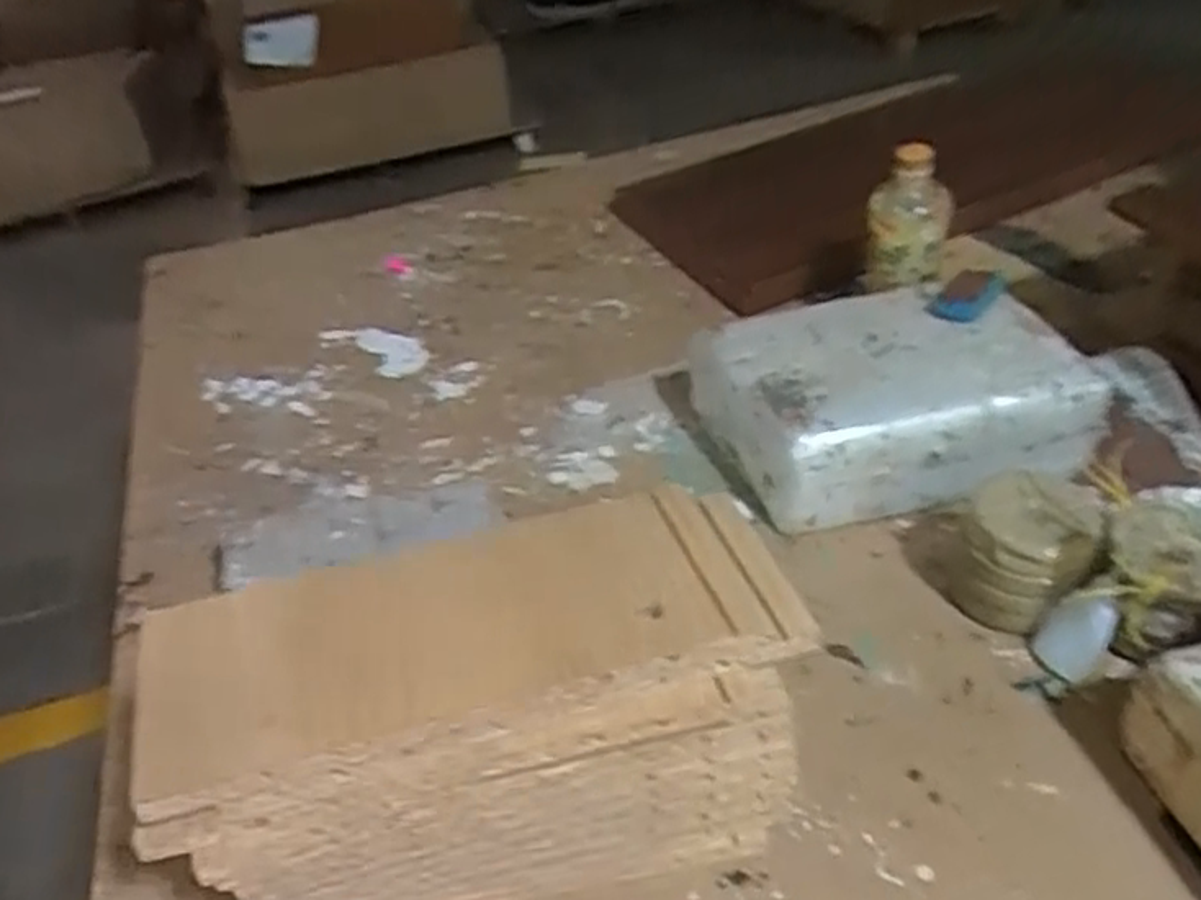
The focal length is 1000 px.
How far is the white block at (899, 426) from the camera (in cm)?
83.4
